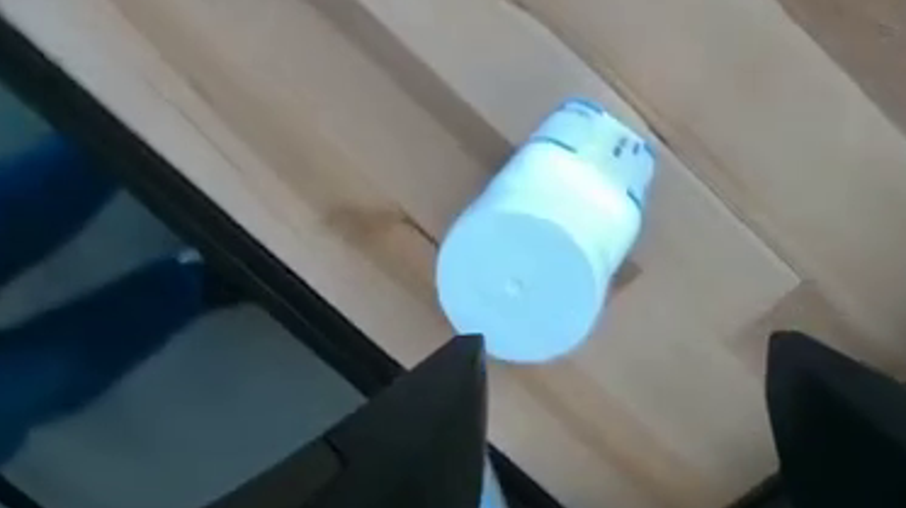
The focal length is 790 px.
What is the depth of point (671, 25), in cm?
23.5
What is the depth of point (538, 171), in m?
0.19
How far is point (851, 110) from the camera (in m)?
0.23
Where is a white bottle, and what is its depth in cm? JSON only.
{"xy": [540, 239], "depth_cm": 17.5}
